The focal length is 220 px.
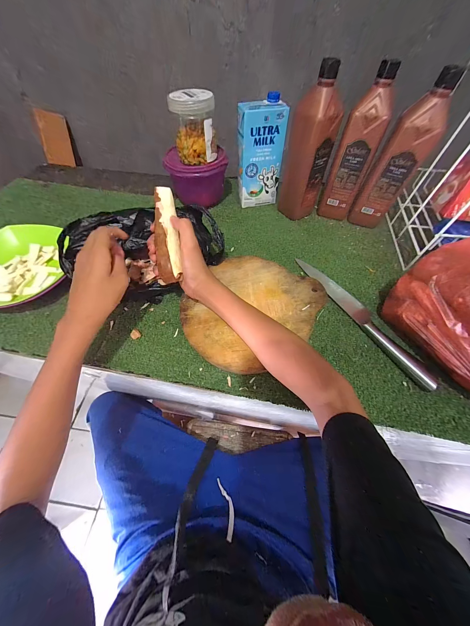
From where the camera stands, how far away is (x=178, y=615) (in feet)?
0.768

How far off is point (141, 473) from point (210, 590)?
21.9 centimetres

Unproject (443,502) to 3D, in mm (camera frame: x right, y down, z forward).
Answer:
(827, 754, 876)

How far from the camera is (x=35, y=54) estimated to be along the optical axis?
1111 millimetres

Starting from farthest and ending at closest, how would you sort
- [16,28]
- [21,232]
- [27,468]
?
[16,28]
[21,232]
[27,468]

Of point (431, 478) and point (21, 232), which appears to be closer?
point (21, 232)

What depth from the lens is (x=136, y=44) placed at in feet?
3.171

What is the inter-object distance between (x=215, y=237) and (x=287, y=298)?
177 millimetres

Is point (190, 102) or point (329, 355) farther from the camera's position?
point (190, 102)

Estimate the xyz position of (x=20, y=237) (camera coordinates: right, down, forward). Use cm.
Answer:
(-46.5, -16.3, 47.7)

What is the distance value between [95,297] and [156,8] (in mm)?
1307

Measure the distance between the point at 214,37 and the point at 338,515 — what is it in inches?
56.73

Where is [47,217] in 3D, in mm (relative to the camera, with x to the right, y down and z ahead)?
(-496, -254, 584)

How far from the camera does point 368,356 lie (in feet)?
1.231

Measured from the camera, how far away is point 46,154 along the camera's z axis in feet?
4.349

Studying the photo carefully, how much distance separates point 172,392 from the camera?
2.369ft

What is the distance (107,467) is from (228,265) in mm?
504

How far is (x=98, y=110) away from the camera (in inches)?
47.29

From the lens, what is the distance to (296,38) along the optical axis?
0.860m

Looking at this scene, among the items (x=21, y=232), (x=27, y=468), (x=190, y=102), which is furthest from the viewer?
(x=21, y=232)

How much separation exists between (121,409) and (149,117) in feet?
4.630

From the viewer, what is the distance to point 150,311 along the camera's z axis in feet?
1.376
